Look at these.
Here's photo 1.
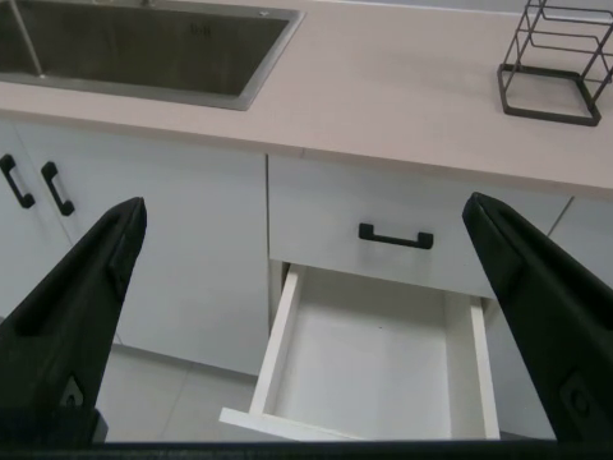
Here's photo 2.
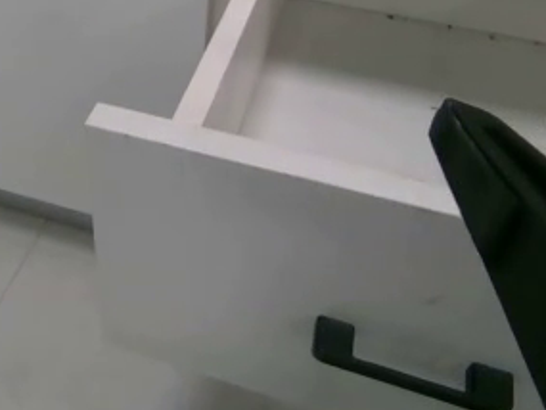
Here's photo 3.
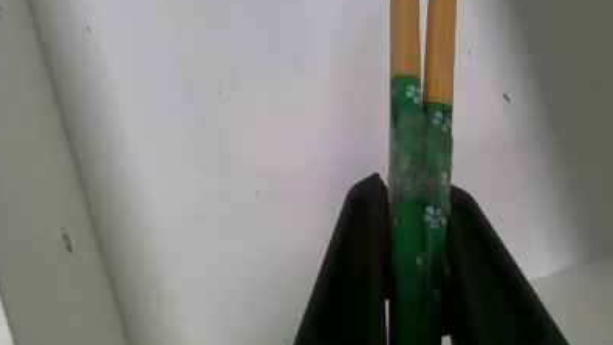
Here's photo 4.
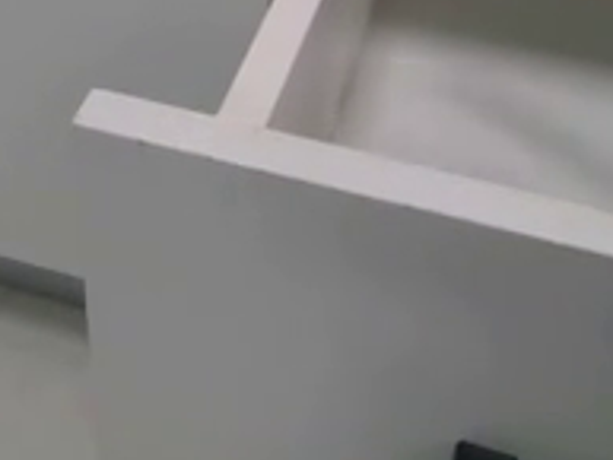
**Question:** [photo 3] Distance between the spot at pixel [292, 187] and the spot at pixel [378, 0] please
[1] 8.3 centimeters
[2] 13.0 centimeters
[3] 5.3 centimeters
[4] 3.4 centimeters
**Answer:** 2

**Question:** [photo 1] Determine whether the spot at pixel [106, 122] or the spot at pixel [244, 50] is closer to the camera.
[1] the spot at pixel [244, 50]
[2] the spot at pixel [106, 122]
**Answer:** 2

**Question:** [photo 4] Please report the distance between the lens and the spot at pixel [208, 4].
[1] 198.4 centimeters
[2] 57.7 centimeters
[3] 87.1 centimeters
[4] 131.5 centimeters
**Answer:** 2

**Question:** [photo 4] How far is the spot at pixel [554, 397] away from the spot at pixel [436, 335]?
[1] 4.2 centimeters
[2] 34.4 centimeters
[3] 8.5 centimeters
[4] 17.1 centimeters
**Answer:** 1

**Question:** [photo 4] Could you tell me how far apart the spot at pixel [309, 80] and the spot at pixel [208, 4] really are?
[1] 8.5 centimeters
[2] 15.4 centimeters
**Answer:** 2

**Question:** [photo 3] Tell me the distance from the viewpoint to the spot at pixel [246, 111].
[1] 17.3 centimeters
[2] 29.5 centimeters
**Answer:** 2

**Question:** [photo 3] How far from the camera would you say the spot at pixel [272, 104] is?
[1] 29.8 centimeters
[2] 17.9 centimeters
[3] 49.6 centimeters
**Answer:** 1

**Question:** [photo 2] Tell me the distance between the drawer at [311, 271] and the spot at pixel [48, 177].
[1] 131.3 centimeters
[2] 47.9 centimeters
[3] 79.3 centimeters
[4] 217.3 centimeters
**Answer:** 2

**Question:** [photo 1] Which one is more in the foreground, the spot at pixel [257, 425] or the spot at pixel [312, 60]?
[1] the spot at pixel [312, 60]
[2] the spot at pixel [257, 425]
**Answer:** 2

